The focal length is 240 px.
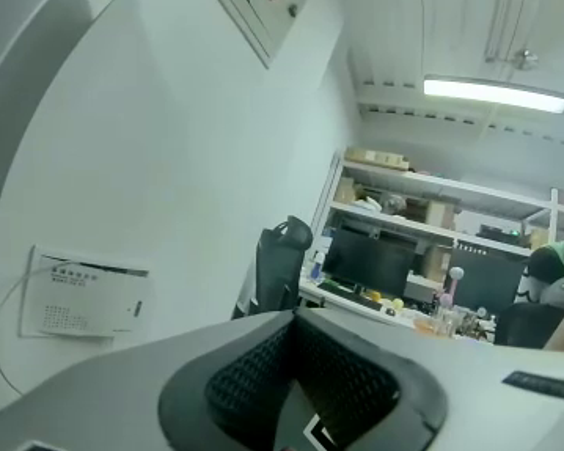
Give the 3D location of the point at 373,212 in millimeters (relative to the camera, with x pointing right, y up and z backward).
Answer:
(800, 99, -1993)

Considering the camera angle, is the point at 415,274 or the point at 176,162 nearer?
the point at 176,162

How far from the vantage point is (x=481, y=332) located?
3.534 ft

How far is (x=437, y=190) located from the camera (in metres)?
1.916

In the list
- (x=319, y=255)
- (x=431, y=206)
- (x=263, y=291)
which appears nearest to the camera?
(x=263, y=291)

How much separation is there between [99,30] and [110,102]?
0.513 feet

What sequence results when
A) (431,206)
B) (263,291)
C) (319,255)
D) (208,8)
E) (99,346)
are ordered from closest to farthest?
(208,8)
(99,346)
(263,291)
(319,255)
(431,206)

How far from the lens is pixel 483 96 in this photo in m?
1.269

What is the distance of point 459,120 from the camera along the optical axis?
218.9 centimetres

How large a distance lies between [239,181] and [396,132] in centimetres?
246.7

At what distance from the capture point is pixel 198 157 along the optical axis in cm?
66.3

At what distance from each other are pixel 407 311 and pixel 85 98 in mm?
1868

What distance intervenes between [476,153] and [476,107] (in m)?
0.536

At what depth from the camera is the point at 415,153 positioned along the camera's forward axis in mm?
2537

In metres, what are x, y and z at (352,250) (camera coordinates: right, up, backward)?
(0.523, -0.195, -1.729)

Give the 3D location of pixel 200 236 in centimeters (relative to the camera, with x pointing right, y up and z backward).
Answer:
(-26.8, -4.0, -77.0)

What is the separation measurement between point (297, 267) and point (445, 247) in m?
1.240

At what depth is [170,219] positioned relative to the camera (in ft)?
2.129

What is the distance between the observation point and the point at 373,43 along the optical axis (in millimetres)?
1668

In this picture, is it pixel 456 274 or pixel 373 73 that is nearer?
pixel 456 274

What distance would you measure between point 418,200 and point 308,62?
6.274ft

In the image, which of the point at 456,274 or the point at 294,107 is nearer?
the point at 294,107

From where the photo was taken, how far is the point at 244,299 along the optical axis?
1201mm
